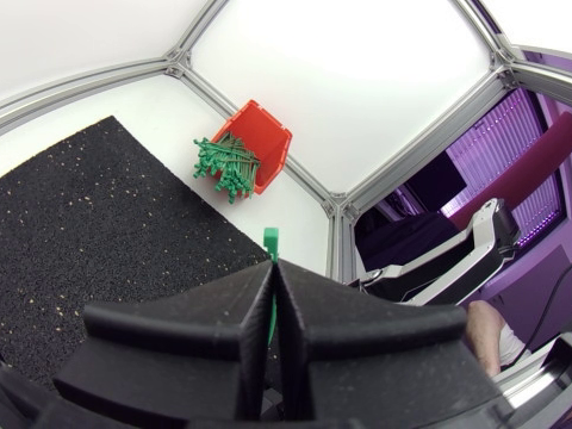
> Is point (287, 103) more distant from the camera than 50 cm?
yes
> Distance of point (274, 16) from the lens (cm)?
about 59.1 cm
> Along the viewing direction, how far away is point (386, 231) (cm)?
about 112.3 cm
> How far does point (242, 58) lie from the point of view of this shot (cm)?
about 67.5 cm
